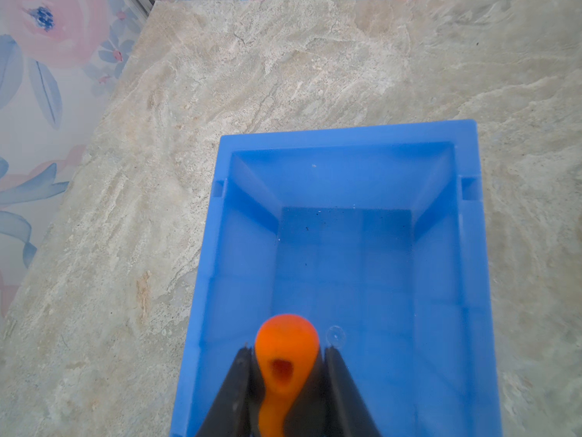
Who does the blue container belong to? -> The photo doesn't show who owns it, so I can't tell.
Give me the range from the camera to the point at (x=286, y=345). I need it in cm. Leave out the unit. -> 7.9
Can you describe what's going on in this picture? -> An open blue plastic bin sits on a mottled beige and grey surface, seen from above. A rounded orange object with dark gripper fingers beside it is at the bottom edge, and a pale floral pattern shows at the left.
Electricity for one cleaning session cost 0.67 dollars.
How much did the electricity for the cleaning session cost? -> It cost 0.67 dollars.
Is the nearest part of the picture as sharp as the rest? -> No, it's blurrier.
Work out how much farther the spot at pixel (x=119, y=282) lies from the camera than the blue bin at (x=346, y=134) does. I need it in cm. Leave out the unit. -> 15.7
